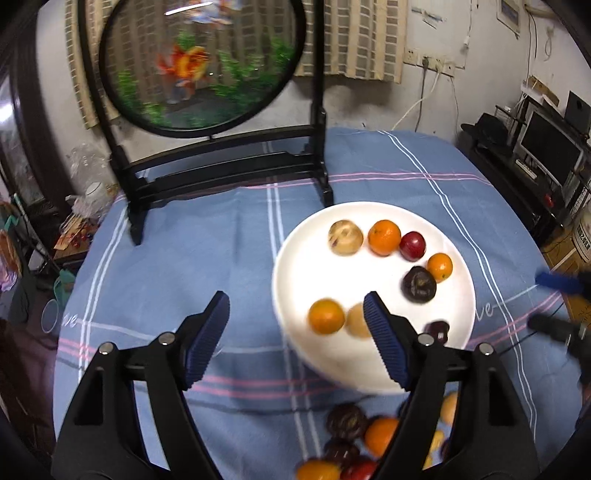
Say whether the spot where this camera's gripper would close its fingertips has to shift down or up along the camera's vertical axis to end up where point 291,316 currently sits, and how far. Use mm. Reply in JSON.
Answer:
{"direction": "down", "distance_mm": 49}

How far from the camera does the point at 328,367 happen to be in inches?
7.24

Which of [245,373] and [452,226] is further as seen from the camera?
[452,226]

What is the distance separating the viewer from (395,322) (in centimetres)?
8.6

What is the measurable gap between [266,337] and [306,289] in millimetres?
73

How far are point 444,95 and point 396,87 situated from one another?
0.992 ft

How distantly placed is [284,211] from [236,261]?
0.117 metres

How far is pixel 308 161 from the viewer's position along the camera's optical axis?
0.379 metres

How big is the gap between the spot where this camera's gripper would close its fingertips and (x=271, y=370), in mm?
131

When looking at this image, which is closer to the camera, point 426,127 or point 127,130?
point 127,130

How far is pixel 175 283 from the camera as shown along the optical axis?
0.882 ft

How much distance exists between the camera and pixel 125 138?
814mm

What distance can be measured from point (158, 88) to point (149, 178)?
0.847 ft

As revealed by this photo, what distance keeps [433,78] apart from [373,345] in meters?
1.192

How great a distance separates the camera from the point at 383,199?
0.359 m

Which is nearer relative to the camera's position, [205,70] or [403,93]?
[205,70]

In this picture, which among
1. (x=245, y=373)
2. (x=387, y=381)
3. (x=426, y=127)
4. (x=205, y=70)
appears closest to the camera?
(x=387, y=381)

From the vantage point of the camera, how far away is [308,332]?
0.217m

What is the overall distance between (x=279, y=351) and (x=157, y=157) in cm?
33.2

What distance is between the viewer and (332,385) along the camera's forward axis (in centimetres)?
19.0

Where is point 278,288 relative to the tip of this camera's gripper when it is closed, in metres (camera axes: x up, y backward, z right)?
(-0.022, -0.104, -0.017)

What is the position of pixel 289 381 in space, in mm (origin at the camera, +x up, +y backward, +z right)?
(-150, -195, -6)

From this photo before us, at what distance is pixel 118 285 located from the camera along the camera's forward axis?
25.9 centimetres

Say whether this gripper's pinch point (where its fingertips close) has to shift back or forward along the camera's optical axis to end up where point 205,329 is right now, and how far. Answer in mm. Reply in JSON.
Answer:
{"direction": "back", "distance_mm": 48}

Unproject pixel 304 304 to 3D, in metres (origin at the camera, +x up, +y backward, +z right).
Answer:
(-0.078, -0.243, 0.011)

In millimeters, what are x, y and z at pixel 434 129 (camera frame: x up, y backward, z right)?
(570, -972, 762)

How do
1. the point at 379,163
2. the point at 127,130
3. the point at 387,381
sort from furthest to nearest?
the point at 127,130, the point at 379,163, the point at 387,381
